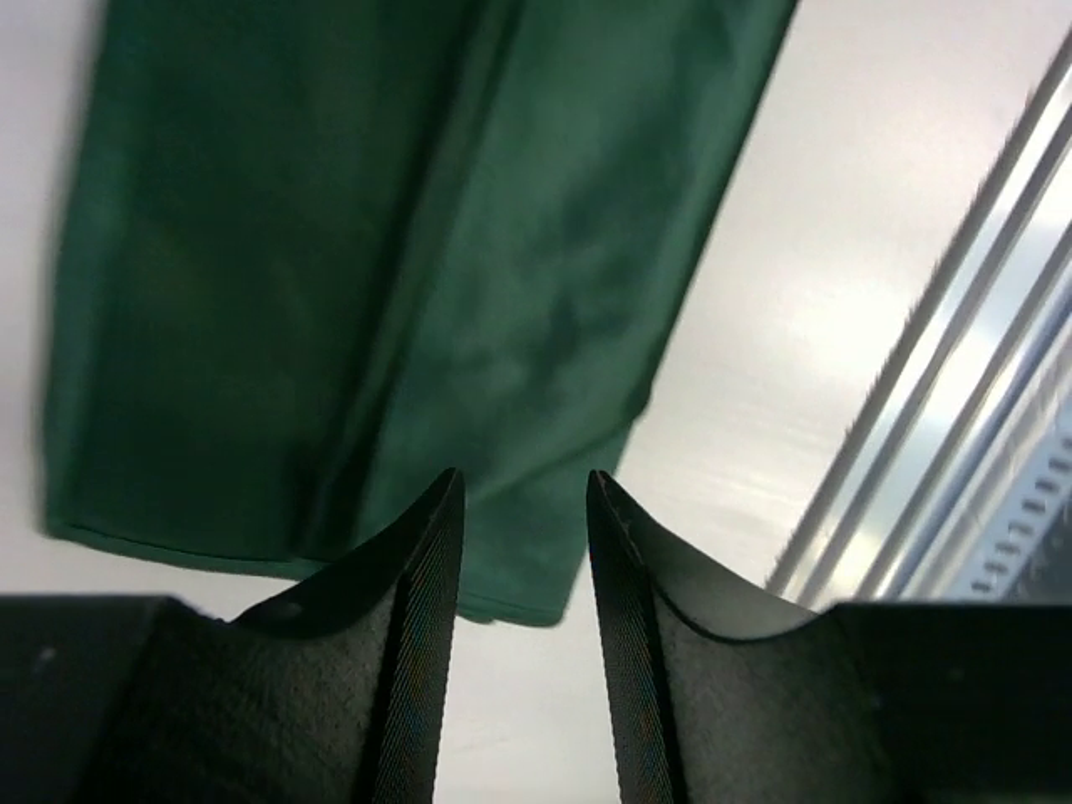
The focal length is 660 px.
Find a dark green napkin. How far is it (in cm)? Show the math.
Location: (381, 243)
Endpoints: (70, 205), (674, 317)
Size in the image = √((674 − 70)² + (317 − 205)²) = 614 px
Actual size ≈ 17.1 cm
Depth = focal length × actual size / size in the image = 660 × 17.1 / 614 = 18.4 cm
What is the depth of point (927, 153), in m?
0.224
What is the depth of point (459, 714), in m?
0.259
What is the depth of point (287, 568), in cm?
21.1
